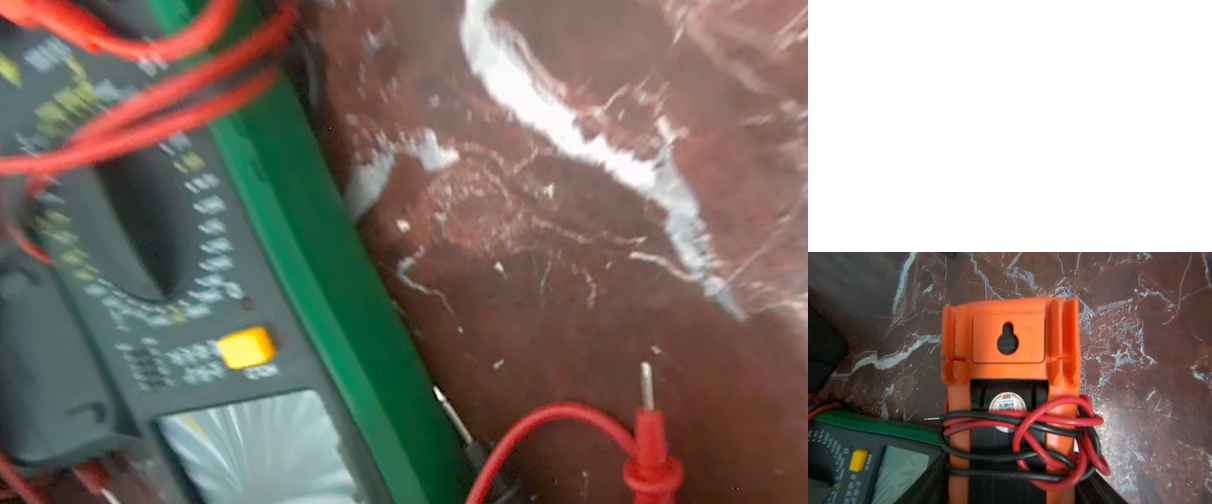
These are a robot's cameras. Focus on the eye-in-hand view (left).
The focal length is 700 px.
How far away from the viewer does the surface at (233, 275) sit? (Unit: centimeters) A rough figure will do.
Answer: About 18 cm
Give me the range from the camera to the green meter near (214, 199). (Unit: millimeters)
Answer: About 171 mm
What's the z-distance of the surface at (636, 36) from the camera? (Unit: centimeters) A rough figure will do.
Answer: About 14 cm
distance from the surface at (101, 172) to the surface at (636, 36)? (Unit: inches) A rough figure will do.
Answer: About 5 in
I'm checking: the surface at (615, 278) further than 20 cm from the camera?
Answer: No
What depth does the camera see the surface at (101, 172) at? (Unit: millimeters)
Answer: About 185 mm
